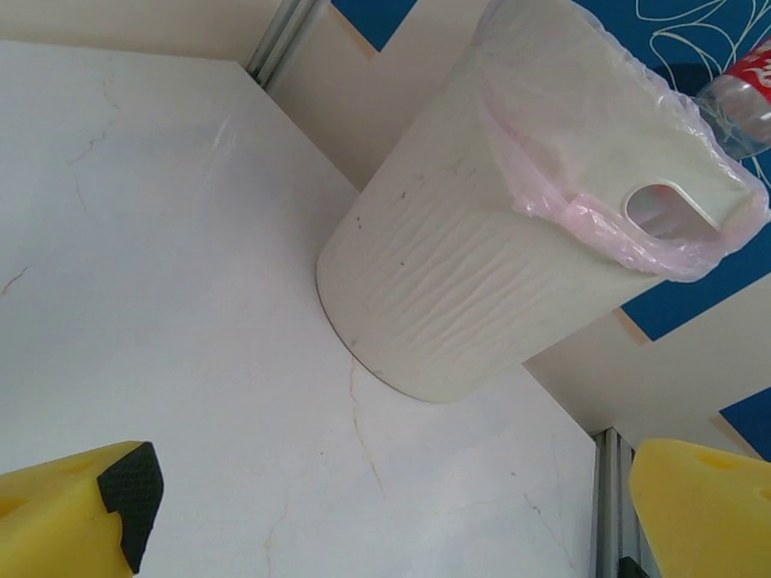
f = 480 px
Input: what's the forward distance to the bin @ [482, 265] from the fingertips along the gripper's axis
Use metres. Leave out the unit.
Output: 0.244
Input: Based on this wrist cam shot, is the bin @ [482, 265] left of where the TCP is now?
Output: No.
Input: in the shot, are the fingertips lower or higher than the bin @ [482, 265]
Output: Lower.
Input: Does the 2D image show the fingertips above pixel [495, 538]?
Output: Yes.
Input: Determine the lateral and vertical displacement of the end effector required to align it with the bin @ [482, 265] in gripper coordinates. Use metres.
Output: 0.065 right and 0.060 down
